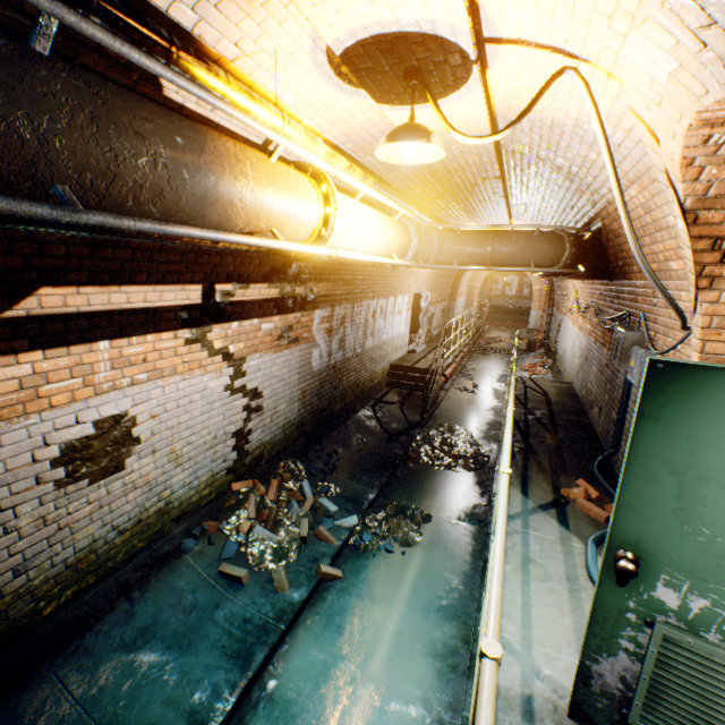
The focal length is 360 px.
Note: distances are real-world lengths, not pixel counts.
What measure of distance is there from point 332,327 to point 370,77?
4.44m

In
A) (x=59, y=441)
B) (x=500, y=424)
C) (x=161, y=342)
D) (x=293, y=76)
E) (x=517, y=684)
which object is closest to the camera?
(x=517, y=684)

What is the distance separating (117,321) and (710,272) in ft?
14.5

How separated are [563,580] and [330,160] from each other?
3.98 metres

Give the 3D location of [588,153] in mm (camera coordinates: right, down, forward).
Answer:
(1987, -1838, 3188)

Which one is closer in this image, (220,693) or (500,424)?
(220,693)

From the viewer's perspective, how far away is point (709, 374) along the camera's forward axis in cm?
148

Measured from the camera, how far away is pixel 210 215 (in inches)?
60.9

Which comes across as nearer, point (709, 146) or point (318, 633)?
point (709, 146)

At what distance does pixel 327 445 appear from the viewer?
650cm

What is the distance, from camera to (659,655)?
1752 millimetres

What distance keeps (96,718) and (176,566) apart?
118 cm

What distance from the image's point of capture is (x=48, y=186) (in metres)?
1.02

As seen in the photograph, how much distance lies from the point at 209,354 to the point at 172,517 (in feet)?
5.88

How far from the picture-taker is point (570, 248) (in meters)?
4.45

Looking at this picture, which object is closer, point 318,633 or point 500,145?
point 318,633

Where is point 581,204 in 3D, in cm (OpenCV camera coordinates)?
(279, -201, 461)

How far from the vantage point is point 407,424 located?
325 inches

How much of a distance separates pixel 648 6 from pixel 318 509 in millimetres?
5342

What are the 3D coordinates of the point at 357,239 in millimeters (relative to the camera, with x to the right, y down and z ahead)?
(-40, -975, 2877)

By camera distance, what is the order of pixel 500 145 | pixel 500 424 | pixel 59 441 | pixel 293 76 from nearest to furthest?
pixel 293 76
pixel 59 441
pixel 500 145
pixel 500 424

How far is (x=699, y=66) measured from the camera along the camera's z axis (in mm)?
1445

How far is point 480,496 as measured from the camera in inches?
231
